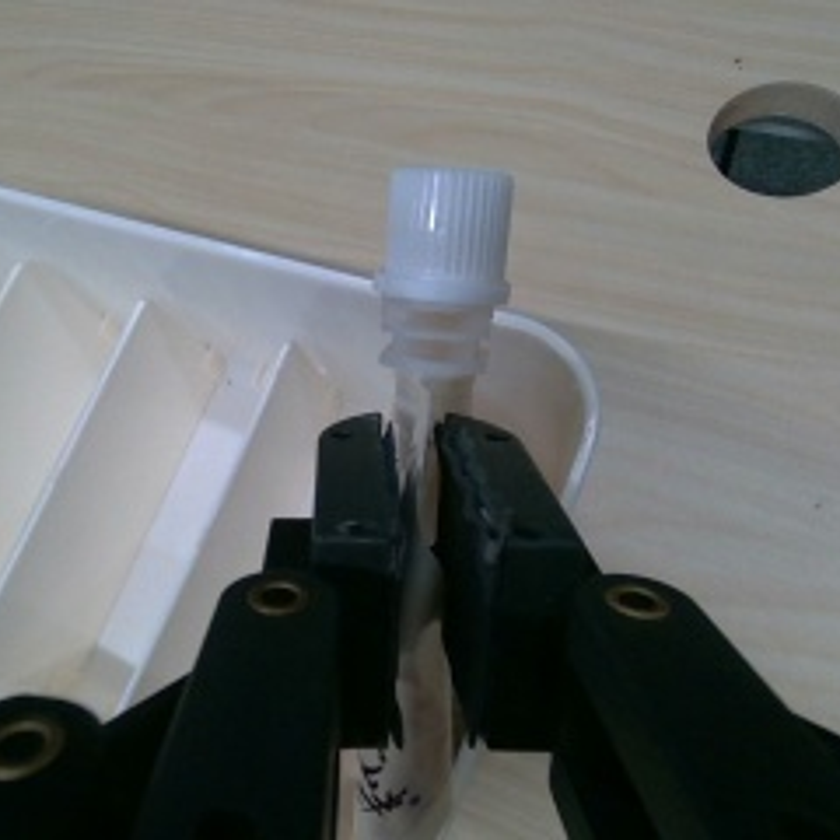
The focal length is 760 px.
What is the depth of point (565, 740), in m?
0.072
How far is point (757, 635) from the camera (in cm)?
21.8
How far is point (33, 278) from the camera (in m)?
0.260
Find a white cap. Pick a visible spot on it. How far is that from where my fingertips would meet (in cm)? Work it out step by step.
Where the fingertips would meet: at (395, 464), depth ~ 11.2 cm
White cap: at (446, 201), depth ~ 9.0 cm
Forward = object depth - fingertip depth = 9.0 - 11.2 = -2.2 cm
Right of the fingertips ~ 0.4 cm
Down from the fingertips ~ -3.2 cm
Distance = sqrt(forward**2 + right**2 + down**2) = sqrt((-2.2)**2 + 0.4**2 + (-3.2)**2) = 3.9 cm
